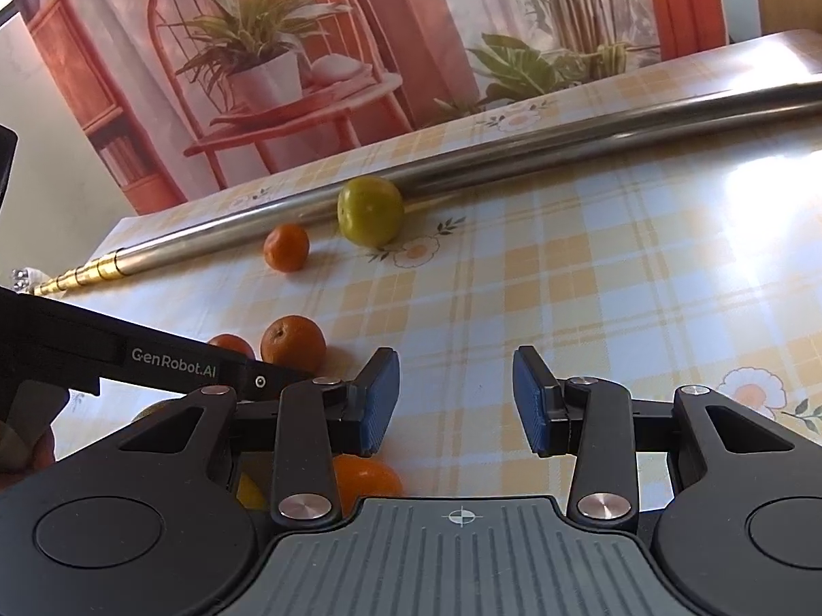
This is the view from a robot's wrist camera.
**Jaw opening for the yellow fruit at pixel 371,203?**
4.3 cm

**What's the 3D distance the yellow fruit at pixel 371,203 to the small orange at pixel 288,243?**
7.2 cm

